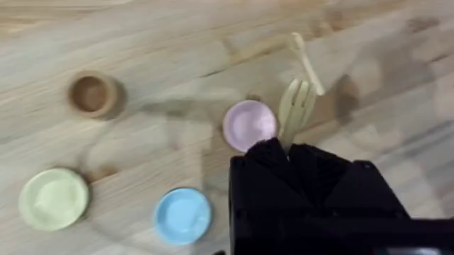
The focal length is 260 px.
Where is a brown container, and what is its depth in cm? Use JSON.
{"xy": [95, 91], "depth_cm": 35.1}
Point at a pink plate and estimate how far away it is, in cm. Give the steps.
Position in the image: (250, 120)
Edge pixels: (225, 136), (271, 111)
Apparent size = √((271 - 225)² + (136 - 111)²) = 52 px
Physical size ≈ 8.2 cm
Distance from the camera = focal length · physical size / apparent size = 260 · 8.2 / 52 = 41.0 cm
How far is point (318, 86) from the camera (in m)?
0.417
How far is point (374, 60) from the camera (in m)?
0.440
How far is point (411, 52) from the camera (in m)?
0.452
